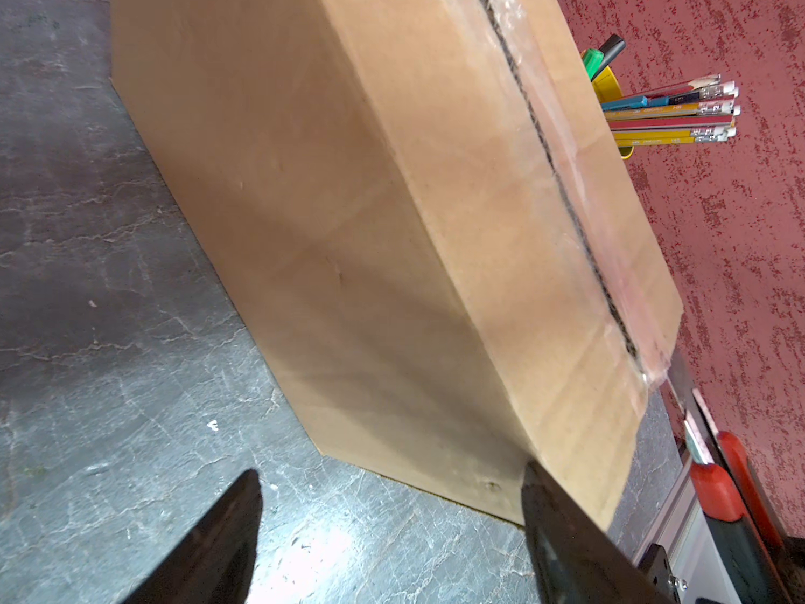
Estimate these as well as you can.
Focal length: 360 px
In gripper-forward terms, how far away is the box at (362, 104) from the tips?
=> 0.8 inches
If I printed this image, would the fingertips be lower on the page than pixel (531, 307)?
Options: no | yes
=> yes
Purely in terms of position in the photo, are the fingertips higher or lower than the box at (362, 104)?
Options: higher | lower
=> lower
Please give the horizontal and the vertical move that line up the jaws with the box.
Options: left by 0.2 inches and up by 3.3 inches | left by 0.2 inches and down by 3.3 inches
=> left by 0.2 inches and up by 3.3 inches
